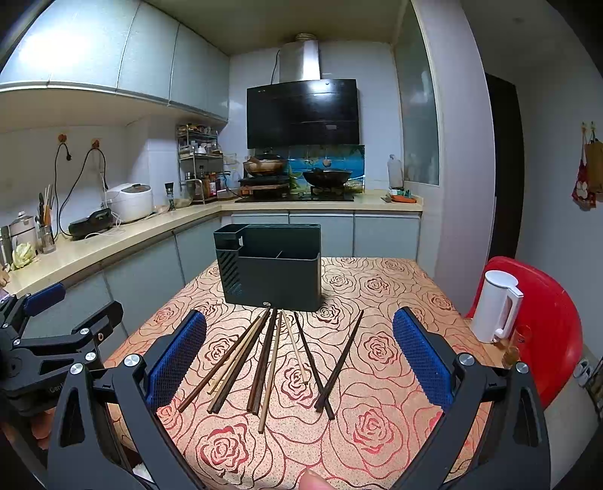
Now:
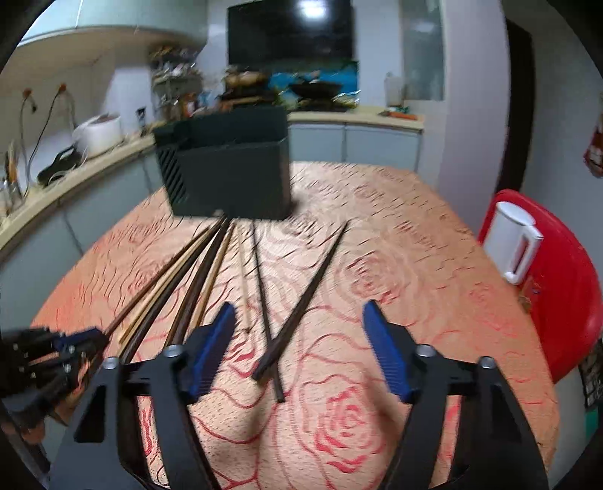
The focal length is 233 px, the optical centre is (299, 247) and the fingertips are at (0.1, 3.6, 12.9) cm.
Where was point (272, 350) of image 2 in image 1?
[324, 393]
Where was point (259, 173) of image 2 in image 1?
[301, 279]
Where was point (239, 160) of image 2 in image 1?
[287, 269]
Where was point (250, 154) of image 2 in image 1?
[295, 266]
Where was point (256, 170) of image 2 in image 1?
[299, 277]
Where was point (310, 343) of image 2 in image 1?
[345, 388]
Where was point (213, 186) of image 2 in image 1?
[264, 285]
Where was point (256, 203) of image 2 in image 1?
[296, 299]
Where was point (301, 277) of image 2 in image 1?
[334, 351]
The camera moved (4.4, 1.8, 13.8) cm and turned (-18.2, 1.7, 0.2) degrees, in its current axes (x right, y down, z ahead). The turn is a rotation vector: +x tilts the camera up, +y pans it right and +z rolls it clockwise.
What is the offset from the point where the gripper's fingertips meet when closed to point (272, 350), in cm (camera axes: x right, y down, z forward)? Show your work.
Match in image 1: (324, 393)
Lens distortion: too large to triangulate
Estimated depth ~ 16.7 cm
Right of the camera ~ -2.1 cm
Down from the camera ~ 7.9 cm
Offset = (right, down, depth) - fingertips = (-2.1, 7.9, 16.7) - (0.1, 3.6, 12.9) = (-2.2, 4.3, 3.8) cm
Would the fingertips close on that exact spot? no
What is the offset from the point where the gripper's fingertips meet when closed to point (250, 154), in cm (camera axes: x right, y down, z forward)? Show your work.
Match in image 1: (295, 266)
Lens distortion: too large to triangulate
Estimated depth ~ 27.7 cm
Right of the camera ~ -6.3 cm
Down from the camera ~ -11.9 cm
Offset = (right, down, depth) - fingertips = (-6.3, -11.9, 27.7) - (0.1, 3.6, 12.9) = (-6.4, -15.5, 14.8) cm
Would the fingertips close on that exact spot? no
